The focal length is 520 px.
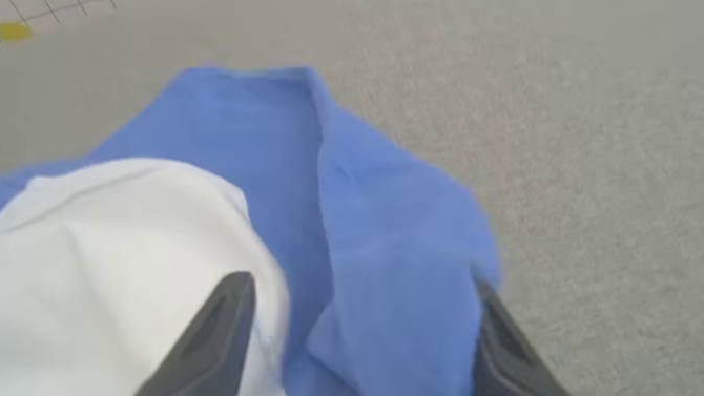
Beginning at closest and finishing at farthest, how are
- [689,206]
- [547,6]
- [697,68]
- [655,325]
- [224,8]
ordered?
1. [655,325]
2. [689,206]
3. [697,68]
4. [547,6]
5. [224,8]

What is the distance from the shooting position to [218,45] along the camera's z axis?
33.2cm

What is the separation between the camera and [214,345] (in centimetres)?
8.5

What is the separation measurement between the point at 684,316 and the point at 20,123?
1.144ft

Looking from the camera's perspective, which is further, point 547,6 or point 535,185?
point 547,6

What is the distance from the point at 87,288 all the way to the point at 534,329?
6.28 inches

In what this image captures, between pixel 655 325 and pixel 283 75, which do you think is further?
pixel 283 75

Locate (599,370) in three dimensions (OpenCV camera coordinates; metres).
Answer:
(0.084, 0.059, 0.175)

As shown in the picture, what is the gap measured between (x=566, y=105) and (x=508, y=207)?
72 mm

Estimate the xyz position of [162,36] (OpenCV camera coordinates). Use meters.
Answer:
(-0.127, -0.108, 0.355)

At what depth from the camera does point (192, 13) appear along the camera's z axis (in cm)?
37.1

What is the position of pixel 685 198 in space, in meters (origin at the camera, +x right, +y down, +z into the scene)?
(0.137, 0.000, 0.217)

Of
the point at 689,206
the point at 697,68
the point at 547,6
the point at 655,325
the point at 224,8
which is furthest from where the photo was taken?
the point at 224,8

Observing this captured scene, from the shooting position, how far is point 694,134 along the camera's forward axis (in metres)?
0.24

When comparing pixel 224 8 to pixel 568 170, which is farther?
pixel 224 8

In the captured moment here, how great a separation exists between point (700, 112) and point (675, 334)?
0.12 meters

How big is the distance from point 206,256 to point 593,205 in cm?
15.6

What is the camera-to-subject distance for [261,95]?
0.28 metres

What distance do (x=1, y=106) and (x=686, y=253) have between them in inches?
14.87

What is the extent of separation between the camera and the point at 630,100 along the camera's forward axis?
0.842 feet

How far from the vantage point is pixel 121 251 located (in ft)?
0.58

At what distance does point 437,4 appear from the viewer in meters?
0.33

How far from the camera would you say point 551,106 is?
0.26 m
